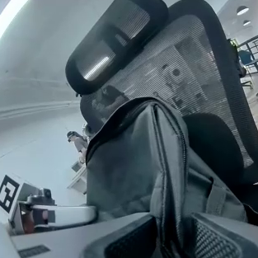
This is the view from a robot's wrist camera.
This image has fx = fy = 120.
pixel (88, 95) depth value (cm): 48
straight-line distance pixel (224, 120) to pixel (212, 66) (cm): 14
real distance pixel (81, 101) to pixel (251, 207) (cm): 68
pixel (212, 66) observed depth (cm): 24
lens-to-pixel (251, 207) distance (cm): 19
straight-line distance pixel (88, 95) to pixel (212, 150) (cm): 45
